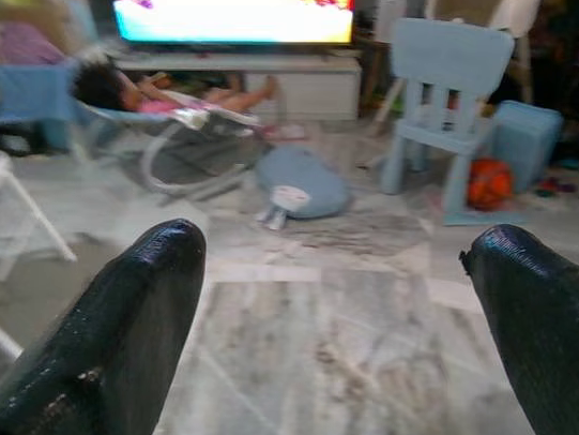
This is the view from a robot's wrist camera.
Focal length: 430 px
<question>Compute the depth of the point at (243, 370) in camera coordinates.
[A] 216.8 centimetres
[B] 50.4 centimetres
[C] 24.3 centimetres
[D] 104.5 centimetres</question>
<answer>D</answer>
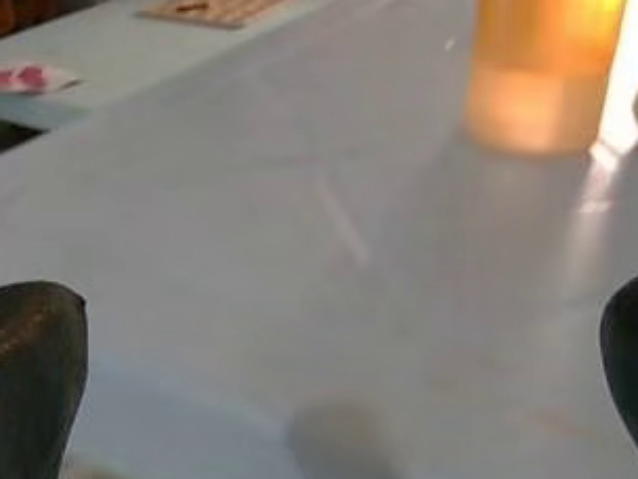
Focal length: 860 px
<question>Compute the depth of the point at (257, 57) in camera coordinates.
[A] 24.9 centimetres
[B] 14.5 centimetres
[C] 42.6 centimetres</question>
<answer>C</answer>
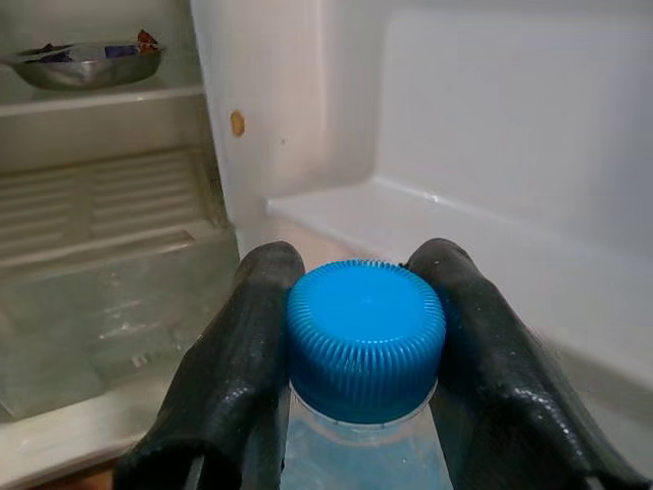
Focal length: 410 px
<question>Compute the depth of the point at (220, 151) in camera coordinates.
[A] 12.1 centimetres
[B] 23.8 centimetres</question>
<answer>B</answer>
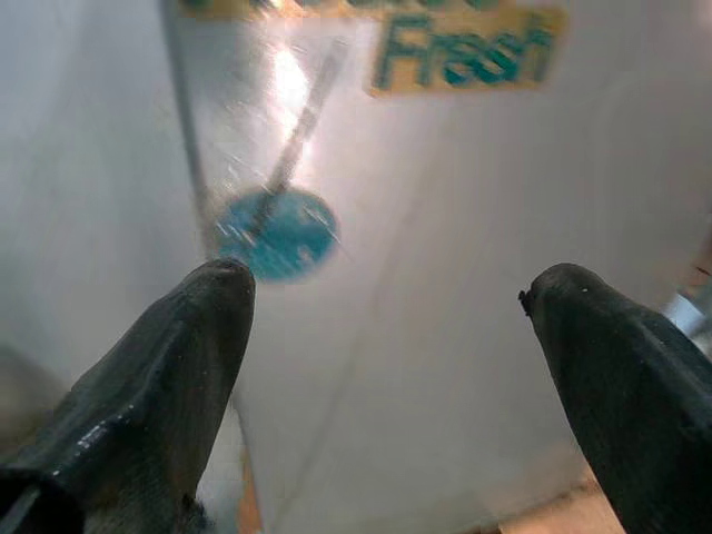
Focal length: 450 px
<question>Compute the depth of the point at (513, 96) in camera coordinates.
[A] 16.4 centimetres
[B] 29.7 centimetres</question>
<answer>B</answer>
